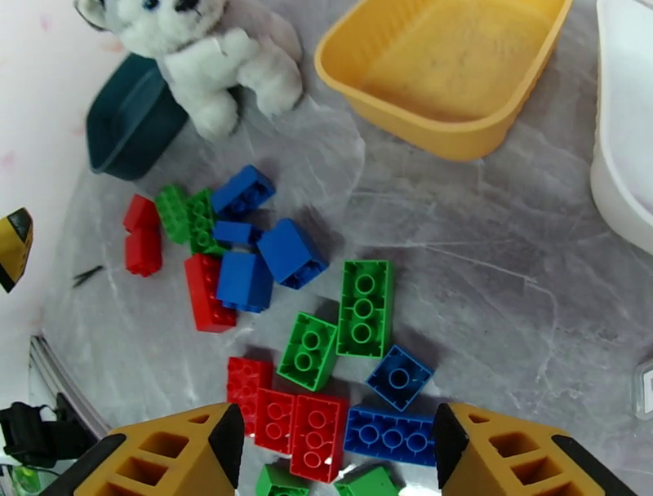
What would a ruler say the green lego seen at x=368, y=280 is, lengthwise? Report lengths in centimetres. I'd say 6.5 cm.
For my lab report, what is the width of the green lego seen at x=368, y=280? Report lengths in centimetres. I'd put it at 3.4 cm.
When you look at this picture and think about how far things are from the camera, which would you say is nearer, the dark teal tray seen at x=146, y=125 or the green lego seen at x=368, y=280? The green lego is closer to the camera.
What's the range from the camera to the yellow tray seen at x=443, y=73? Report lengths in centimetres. Around 26.1 cm.
